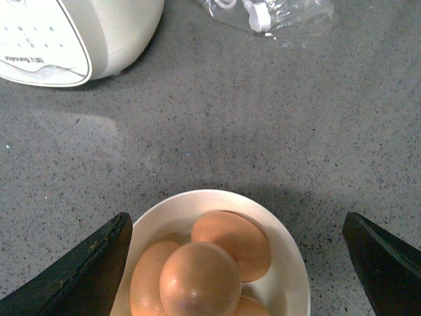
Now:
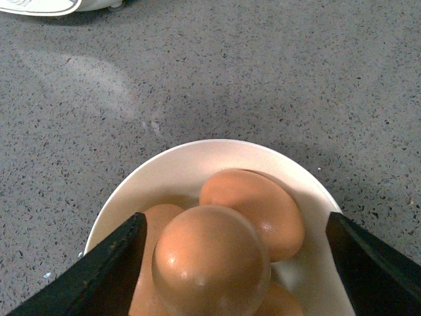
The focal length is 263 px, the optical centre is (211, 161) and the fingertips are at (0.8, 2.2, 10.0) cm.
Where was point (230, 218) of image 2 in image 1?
[214, 251]
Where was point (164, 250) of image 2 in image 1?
[167, 275]
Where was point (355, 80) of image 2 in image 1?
[311, 131]
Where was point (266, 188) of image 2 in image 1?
[242, 226]
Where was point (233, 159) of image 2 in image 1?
[217, 203]
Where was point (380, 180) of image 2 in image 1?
[332, 211]
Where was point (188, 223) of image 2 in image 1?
[183, 256]
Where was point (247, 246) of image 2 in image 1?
[224, 271]
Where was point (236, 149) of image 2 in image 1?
[219, 196]
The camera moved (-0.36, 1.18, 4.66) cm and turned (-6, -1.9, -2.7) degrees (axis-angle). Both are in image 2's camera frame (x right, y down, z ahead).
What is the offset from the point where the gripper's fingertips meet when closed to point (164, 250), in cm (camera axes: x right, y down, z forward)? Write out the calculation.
In image 1: (167, 275)
Lens distortion: small
Without the rotation = (167, 275) rotated by (6, 1.9, 2.7) degrees = (173, 241)
Shift in x = 173 - 164 = 9 px, too small to triangulate
Depth ~ 8.2 cm
Right of the camera = (x - centre x) * depth / focal length = (164 - 211) * 8.2 / 263 = -1.5 cm
Down from the camera = (y - centre y) * depth / focal length = (250 - 161) * 8.2 / 263 = 2.8 cm
From the fingertips = (right, down, depth) - fingertips = (-1.5, 2.8, 8.2) - (0.8, 2.2, 10.0) = (-2.3, 0.6, -1.8) cm
Would the fingertips close on that exact spot? maybe
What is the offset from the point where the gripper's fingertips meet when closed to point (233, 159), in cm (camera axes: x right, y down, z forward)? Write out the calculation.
In image 1: (217, 203)
Lens distortion: small
Without the rotation = (217, 203) rotated by (6, 1.9, 2.7) degrees = (224, 176)
Shift in y = 176 - 159 = 17 px
Pixels from centre = 176 - 161 = 15 px
Depth = (focal length * move down - pixels from centre * move ahead) / shift = (263 * 1.18 - 15 * 4.66) / 17 = (310.34 - 69.9) / 17 = 240.44 / 17 = 14.1 cm
Right of the camera = (x - centre x) * depth / focal length = (233 - 211) * 14.1 / 263 = 1.2 cm
Down from the camera = (y - centre y) * depth / focal length = (159 - 161) * 14.1 / 263 = -0.1 cm
From the fingertips = (right, down, depth) - fingertips = (1.2, -0.1, 14.1) - (0.8, 2.2, 10.0) = (0.4, -2.3, 4.1) cm
Would the fingertips close on that exact spot? no
